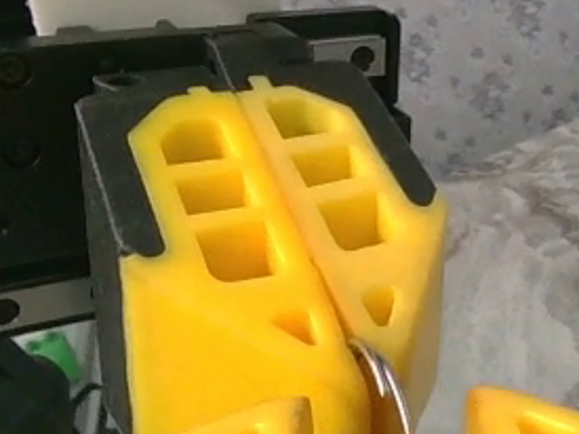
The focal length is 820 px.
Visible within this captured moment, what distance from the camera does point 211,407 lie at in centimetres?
11.5

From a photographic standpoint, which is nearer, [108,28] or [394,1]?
[108,28]

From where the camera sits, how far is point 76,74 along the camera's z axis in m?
0.152

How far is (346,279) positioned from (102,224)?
1.48 inches

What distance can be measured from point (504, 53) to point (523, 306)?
0.990 ft

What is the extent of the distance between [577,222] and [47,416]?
15.17 inches

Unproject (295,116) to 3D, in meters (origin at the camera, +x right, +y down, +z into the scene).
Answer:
(0.001, -0.018, 0.144)

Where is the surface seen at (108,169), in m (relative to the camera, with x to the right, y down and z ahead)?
(-0.027, -0.007, 0.127)

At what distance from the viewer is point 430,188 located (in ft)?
0.434

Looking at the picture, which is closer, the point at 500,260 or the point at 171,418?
the point at 171,418

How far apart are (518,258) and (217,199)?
50.4cm

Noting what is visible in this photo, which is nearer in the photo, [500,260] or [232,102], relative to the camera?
[232,102]

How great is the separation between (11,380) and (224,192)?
14.31 inches

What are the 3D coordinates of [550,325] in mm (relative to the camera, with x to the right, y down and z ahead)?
(170, 70, 529)

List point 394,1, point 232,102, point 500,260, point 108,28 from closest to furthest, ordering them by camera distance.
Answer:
point 232,102
point 108,28
point 500,260
point 394,1

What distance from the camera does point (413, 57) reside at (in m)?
0.748

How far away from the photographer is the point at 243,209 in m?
0.123

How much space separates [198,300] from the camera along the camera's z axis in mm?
111

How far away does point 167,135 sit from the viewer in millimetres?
134

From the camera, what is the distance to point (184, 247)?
0.384 feet

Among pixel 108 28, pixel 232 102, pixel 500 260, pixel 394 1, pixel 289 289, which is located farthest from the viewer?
pixel 394 1

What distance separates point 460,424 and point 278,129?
1.271ft

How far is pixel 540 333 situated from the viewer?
1.725ft
